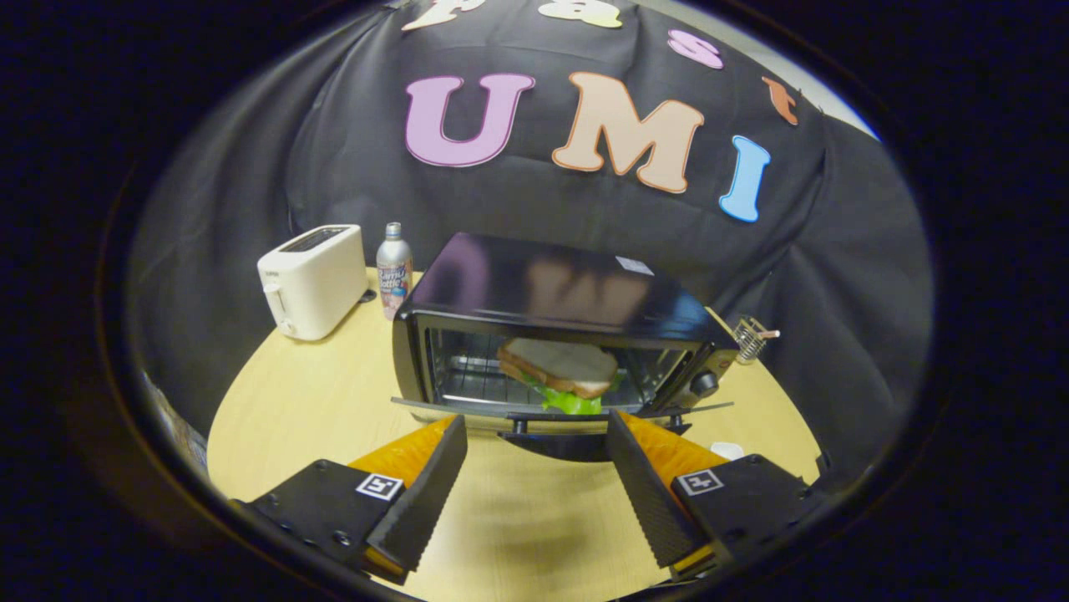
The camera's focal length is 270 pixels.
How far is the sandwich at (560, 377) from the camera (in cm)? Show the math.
Physical size: about 11.8 cm
Endpoints: (503, 372), (617, 382)
Size in the image = sqrt((617 - 503)^2 + (382 - 372)^2) = 114 px
Distance from the camera = focal length * physical size / size in the image = 270 * 11.8 / 114 = 27.9 cm
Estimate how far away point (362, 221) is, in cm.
55.1
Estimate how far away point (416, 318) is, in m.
0.177
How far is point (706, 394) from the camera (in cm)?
25.0
